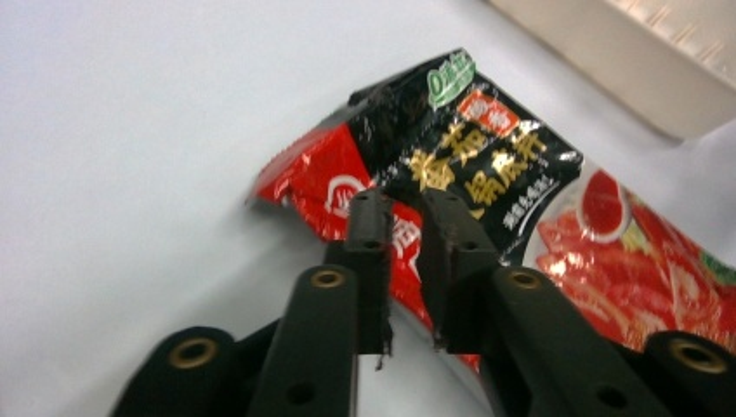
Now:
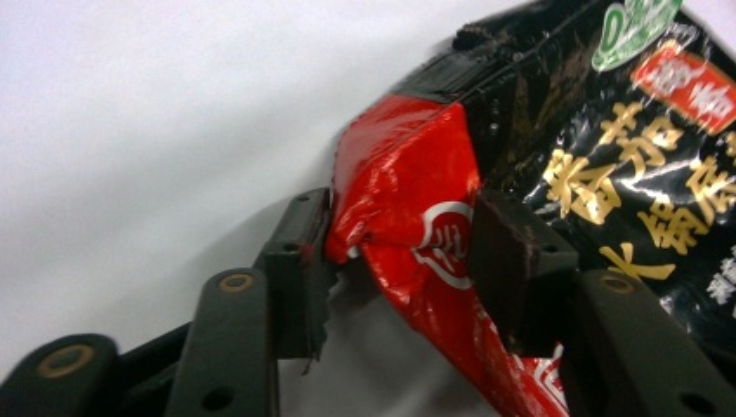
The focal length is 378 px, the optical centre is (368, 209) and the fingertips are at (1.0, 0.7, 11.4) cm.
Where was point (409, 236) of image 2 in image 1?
[320, 194]
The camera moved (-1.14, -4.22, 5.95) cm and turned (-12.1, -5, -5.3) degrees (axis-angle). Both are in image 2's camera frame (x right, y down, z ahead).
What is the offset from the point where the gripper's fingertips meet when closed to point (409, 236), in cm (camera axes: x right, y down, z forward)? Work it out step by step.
In image 1: (320, 194)
Lens distortion: small
Without the rotation = (320, 194) rotated by (12.1, 5, 5.3) degrees = (358, 110)
Parallax in y = 110 - 236 = -126 px
Pixels from centre = 110 - 209 = -99 px
Depth = (focal length * move down - pixels from centre * move ahead) / parallax = (378 * (-4.22) - (-99) * 5.95) / (-126) = (-1595.16 - (-589.05)) / (-126) = -1006.11 / (-126) = 8.0 cm
Right of the camera = (x - centre x) * depth / focal length = (409 - 368) * 8.0 / 378 = 0.9 cm
Down from the camera = (y - centre y) * depth / focal length = (236 - 209) * 8.0 / 378 = 0.6 cm
Offset = (right, down, depth) - fingertips = (0.9, 0.6, 8.0) - (1.0, 0.7, 11.4) = (-0.1, -0.1, -3.4) cm
Between the fingers? maybe
